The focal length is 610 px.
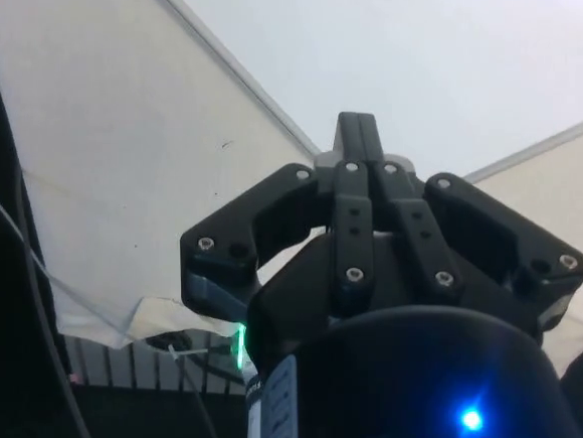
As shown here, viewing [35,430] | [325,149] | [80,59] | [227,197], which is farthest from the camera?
[35,430]

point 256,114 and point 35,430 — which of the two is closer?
point 256,114

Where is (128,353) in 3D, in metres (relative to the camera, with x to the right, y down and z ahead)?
(-0.265, 0.219, 0.988)

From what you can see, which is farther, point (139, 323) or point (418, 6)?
point (139, 323)

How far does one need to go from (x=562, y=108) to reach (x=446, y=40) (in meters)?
0.145

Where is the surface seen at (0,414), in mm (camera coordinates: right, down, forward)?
(-508, 341, 1064)

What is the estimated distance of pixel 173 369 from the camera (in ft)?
3.343

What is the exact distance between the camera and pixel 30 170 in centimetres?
69.1

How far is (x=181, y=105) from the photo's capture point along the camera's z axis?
0.625 meters

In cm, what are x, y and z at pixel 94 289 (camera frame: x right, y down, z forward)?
(-27.6, 9.9, 85.5)

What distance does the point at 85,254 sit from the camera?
79.9 cm

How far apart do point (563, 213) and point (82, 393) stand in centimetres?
81.6

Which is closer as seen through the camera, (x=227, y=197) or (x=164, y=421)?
(x=227, y=197)

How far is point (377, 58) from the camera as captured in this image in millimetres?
572

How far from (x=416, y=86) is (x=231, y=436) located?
2.379ft

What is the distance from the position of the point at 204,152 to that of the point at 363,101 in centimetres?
18.3

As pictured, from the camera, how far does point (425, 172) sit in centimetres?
67.4

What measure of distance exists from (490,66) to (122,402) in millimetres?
824

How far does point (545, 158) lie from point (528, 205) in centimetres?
7.3

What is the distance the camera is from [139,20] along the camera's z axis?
55.7cm

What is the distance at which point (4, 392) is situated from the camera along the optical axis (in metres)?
1.078

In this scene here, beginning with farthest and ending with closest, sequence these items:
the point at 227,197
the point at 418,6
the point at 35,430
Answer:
1. the point at 35,430
2. the point at 227,197
3. the point at 418,6

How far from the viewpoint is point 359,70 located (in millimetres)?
581
